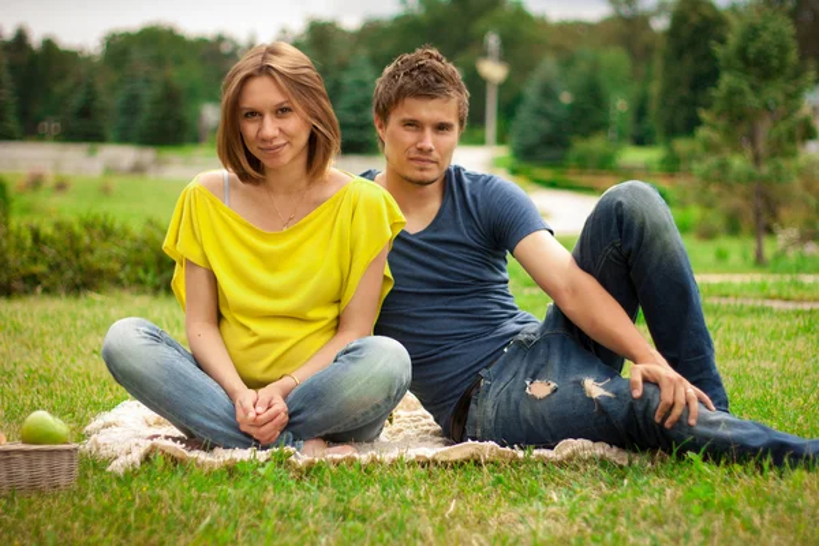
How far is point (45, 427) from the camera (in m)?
2.645
